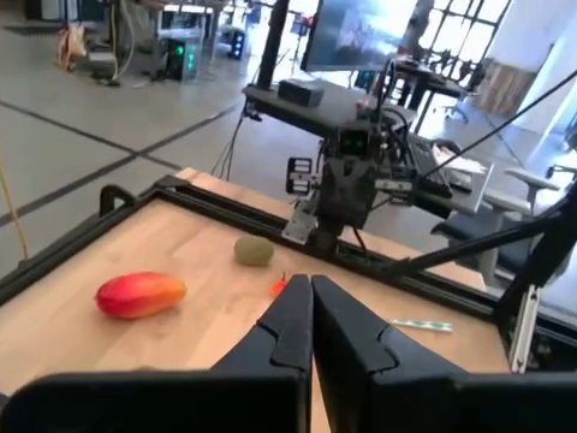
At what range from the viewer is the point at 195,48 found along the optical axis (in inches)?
196.81

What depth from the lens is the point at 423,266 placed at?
0.73 metres

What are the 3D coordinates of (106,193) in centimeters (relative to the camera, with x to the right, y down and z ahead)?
(-35.7, -4.6, 74.5)

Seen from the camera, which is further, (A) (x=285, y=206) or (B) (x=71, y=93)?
(B) (x=71, y=93)

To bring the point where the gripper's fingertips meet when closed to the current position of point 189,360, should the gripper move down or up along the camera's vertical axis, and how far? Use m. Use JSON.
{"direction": "down", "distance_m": 0.168}

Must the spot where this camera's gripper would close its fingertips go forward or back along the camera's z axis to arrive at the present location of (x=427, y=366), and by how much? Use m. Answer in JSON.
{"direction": "back", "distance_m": 0.049}

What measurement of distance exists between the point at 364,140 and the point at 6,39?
571.9cm

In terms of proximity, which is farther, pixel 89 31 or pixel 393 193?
pixel 89 31

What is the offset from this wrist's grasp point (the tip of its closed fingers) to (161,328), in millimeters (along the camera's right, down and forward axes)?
(-182, 136, 422)

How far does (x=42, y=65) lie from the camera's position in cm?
410.6

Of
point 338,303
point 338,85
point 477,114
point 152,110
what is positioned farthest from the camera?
point 477,114

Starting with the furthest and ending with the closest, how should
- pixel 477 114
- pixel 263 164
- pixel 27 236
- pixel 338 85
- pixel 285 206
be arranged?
pixel 477 114 → pixel 263 164 → pixel 27 236 → pixel 338 85 → pixel 285 206

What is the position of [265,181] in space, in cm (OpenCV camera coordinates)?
(-18.8, -27.9, 306.9)

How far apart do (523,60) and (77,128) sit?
513.8 centimetres

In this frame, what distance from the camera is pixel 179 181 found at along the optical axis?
0.87 m

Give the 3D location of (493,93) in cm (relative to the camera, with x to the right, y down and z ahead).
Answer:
(269.7, -162.5, 523.4)

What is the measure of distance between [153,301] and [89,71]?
15.096 ft

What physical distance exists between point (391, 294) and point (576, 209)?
322 millimetres

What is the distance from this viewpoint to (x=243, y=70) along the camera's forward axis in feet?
19.50

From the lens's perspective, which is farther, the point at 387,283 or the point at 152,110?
the point at 152,110

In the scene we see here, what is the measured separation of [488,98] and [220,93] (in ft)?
11.60

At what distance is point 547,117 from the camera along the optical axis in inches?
197.43

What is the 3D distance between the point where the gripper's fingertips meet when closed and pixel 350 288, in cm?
63.3

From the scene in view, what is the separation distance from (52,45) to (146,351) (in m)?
5.69

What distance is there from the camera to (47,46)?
472.1cm

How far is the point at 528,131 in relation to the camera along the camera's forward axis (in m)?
5.29

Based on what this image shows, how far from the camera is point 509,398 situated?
0.120 feet
